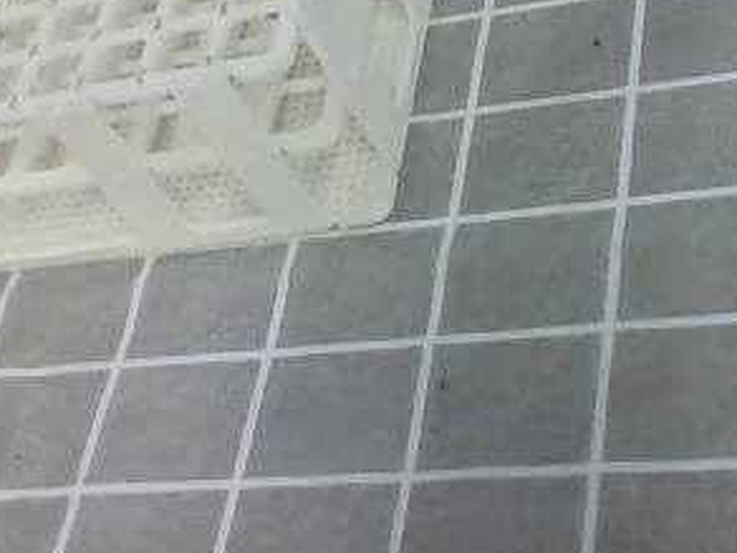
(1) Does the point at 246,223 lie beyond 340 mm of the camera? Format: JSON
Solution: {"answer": true}
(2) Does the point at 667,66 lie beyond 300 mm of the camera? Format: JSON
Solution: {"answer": true}
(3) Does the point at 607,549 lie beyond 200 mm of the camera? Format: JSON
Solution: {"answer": true}
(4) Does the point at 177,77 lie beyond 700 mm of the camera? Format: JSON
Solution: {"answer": false}
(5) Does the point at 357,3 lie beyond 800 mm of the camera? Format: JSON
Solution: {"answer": false}
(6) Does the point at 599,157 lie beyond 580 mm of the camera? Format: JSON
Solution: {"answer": false}
